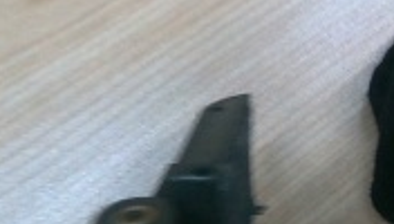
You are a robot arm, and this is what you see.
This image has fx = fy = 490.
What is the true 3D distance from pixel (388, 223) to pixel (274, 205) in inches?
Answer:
They're about 1.0 inches apart.
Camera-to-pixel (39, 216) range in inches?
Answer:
4.7 inches from the camera.
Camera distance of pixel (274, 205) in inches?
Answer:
That's 4.4 inches.
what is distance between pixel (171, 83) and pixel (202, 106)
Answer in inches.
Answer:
My estimate is 0.4 inches.
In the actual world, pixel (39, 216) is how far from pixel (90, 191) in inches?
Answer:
Around 0.5 inches.
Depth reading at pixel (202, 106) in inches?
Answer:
Maybe 4.8 inches.
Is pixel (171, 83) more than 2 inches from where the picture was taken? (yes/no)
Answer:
yes
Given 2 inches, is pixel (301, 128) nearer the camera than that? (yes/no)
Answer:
no
